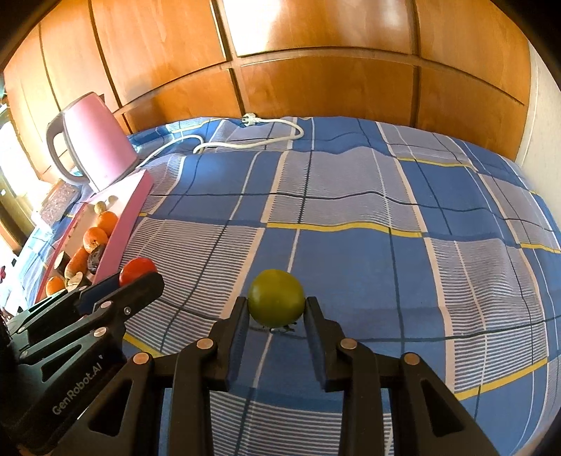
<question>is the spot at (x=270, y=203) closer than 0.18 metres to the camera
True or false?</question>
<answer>False.</answer>
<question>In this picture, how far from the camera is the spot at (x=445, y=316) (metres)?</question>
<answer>~0.120 metres.</answer>
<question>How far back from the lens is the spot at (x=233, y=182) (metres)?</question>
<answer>~0.271 metres.</answer>
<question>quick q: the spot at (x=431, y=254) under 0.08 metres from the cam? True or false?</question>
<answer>False.</answer>
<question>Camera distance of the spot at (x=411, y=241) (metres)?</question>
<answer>~0.173 metres.</answer>
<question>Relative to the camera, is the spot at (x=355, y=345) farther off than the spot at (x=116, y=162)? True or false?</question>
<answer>False.</answer>
